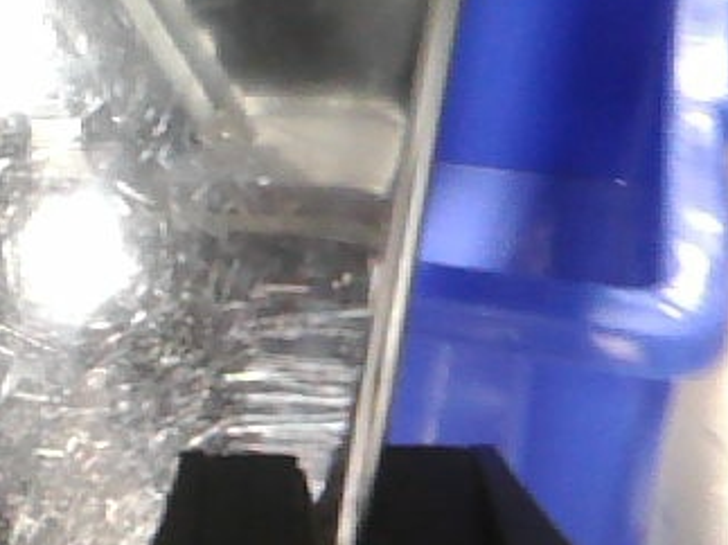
what is distance between the tray located at (571, 170) and point (73, 95)
Give it in centimeters. Just the number.
Answer: 48.1
Along the viewing direction, how far away is the tray located at (571, 170)? Give it in centimeters. Just the number.
Answer: 66.5
please estimate depth for point (100, 246)
Give it in centimeters. Just the number.
Answer: 20.2
